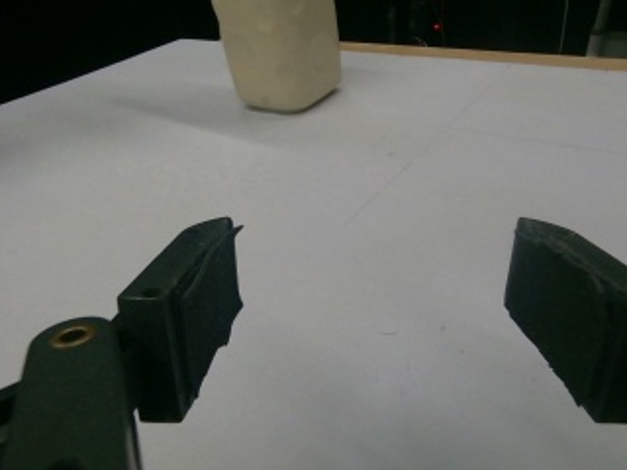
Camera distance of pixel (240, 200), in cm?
Somewhere near 27.0 cm.
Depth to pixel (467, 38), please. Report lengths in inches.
65.9 in, roughly.
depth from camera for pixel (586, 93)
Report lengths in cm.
Estimated at 31.8 cm.
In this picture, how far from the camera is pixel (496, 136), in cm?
About 28.6 cm.
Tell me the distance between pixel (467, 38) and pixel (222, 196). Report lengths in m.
1.731 m or so.
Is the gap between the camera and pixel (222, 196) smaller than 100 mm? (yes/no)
No
